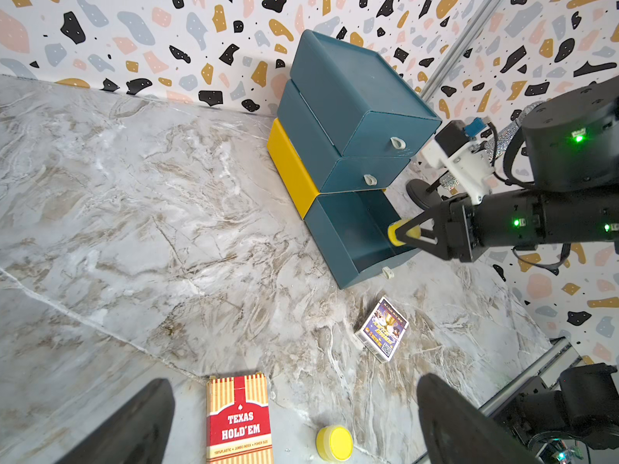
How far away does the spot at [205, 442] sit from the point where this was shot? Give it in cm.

about 26.2 cm

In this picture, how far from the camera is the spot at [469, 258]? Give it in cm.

about 30.8 cm

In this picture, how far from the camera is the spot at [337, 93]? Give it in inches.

about 14.9 in

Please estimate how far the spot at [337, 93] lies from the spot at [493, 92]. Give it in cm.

about 59.6 cm

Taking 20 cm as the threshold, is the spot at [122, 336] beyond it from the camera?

yes

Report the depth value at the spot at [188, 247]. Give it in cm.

about 37.4 cm

